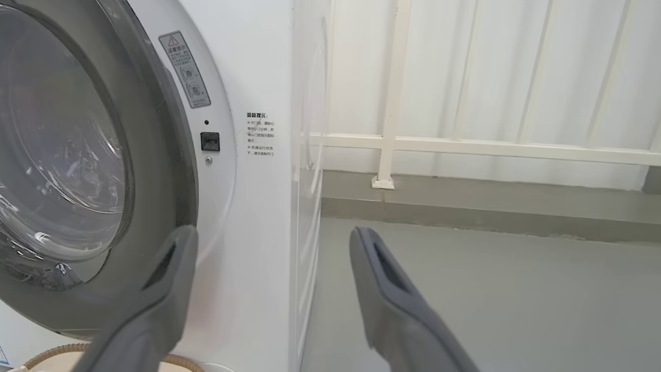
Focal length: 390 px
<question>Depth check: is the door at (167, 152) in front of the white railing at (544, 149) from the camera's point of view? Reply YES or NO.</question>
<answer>YES.</answer>
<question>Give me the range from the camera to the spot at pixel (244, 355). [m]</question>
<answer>That's 0.54 m.</answer>
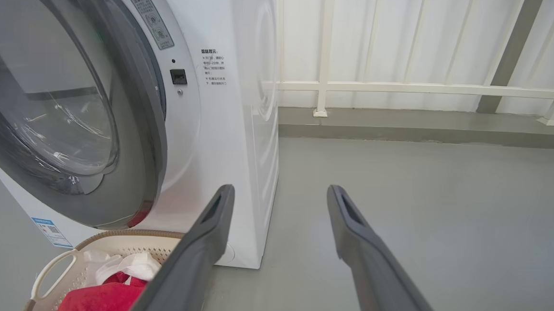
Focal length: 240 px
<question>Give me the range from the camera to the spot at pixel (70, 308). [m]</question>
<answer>That's 0.39 m.</answer>
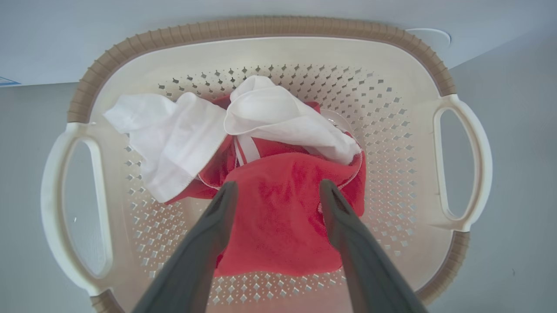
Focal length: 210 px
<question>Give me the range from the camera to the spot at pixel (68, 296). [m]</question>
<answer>That's 0.27 m.</answer>
